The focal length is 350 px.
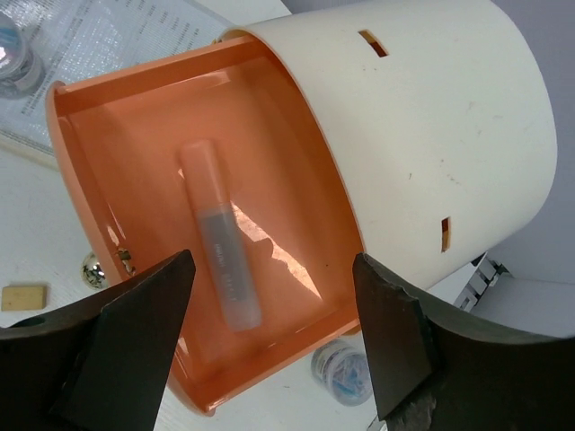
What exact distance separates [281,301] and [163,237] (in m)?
0.09

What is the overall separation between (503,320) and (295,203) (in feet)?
1.44

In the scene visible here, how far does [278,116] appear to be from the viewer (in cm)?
23.4

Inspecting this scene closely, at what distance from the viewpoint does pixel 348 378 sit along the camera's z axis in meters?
0.39

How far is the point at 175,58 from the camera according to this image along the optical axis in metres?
0.20

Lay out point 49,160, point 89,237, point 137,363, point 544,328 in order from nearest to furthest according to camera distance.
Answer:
point 137,363
point 89,237
point 49,160
point 544,328

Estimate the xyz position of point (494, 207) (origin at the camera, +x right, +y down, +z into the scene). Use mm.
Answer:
(128, -8, 216)

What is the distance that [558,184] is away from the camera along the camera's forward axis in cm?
38.2

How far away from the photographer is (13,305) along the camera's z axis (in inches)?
12.70

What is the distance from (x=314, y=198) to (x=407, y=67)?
0.10 metres

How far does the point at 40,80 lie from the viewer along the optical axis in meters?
0.34

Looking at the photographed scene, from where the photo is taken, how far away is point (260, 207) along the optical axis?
0.753 ft

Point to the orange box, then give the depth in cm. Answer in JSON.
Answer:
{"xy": [117, 135], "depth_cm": 19.6}

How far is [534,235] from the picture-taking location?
0.46 meters

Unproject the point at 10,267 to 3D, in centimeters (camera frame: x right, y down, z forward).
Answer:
(-26.5, 4.4, 33.2)

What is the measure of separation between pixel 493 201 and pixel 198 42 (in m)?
0.35

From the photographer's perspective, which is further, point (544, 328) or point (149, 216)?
point (544, 328)
